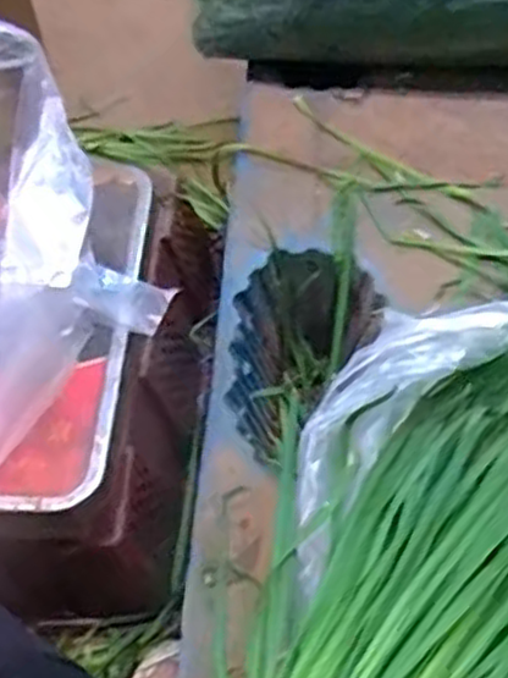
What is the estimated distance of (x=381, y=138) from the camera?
90.0cm

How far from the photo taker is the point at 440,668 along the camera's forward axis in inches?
16.23

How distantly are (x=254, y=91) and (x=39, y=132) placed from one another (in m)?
0.415

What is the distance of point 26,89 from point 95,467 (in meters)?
0.269

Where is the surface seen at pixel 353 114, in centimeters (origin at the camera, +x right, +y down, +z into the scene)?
(11.0, -24.6, 91.5)

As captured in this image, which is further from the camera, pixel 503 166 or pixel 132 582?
pixel 503 166

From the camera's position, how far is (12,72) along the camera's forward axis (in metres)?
0.603

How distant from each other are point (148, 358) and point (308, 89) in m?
0.382

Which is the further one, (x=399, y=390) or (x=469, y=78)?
(x=469, y=78)

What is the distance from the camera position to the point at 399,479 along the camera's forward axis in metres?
0.530

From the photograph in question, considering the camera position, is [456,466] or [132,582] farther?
[132,582]

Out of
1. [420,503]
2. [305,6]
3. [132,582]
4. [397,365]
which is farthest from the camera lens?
[305,6]

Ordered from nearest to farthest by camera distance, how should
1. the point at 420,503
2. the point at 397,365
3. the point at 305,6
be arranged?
the point at 420,503
the point at 397,365
the point at 305,6

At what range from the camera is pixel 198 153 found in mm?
1107

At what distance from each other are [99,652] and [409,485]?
1.305 ft

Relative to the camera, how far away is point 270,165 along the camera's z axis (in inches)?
33.78

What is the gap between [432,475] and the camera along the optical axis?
0.524m

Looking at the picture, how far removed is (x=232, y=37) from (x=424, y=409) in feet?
1.750

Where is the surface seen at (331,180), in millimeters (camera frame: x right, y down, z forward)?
(80, -162, 857)

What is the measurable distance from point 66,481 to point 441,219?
1.449 ft

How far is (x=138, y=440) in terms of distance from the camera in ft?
2.526

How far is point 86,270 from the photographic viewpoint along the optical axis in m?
0.638

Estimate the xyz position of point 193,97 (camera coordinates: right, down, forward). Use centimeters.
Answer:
(-8.2, -33.6, 118.0)
